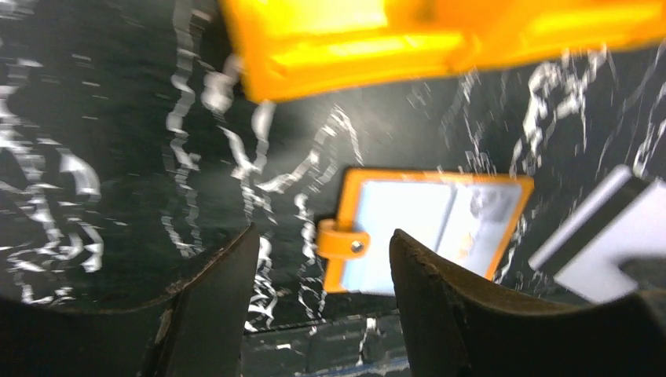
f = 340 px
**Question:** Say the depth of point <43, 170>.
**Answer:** 7.1 inches

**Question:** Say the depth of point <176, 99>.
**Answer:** 7.2 inches

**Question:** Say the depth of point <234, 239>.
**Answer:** 4.8 inches

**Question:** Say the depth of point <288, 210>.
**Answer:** 9.0 inches

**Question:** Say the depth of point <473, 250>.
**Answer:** 10.9 inches

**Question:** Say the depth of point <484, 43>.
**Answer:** 6.2 inches

